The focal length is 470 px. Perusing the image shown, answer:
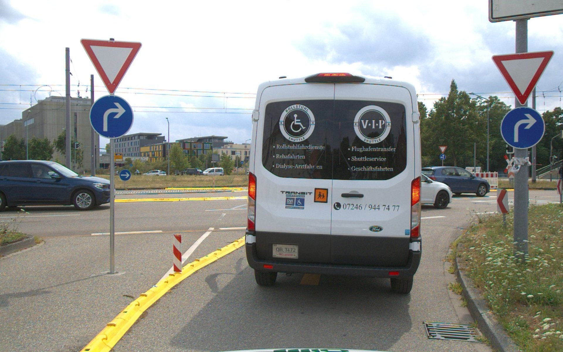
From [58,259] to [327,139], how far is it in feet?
16.7

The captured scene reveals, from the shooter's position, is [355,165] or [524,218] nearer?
[355,165]

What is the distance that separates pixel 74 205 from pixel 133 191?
9011 millimetres

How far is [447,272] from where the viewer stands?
279 inches

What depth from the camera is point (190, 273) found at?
263 inches

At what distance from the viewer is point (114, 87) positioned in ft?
22.1

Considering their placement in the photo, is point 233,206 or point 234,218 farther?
point 233,206

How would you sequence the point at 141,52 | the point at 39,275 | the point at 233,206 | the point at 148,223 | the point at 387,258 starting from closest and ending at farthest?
the point at 387,258 < the point at 39,275 < the point at 141,52 < the point at 148,223 < the point at 233,206

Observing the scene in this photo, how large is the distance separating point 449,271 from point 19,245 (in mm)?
7435

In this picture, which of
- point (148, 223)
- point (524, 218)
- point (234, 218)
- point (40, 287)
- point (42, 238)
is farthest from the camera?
point (234, 218)

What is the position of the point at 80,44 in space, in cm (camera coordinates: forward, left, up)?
(632, 274, 164)

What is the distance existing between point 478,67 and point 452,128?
57.0m

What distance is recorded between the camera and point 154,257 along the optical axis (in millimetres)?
7880

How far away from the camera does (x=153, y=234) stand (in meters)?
10.6

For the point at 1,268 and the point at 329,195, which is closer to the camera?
the point at 329,195

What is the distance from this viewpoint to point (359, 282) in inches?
254

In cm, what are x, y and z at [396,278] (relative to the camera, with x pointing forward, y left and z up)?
(491, -114, -104)

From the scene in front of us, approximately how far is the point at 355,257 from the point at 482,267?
2398 mm

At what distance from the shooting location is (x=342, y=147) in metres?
5.10

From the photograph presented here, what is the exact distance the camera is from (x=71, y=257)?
314 inches

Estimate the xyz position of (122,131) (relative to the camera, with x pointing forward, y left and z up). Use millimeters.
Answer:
(6752, 2334, 564)

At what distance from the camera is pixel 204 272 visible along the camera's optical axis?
22.6ft

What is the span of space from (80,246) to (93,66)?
3.59m
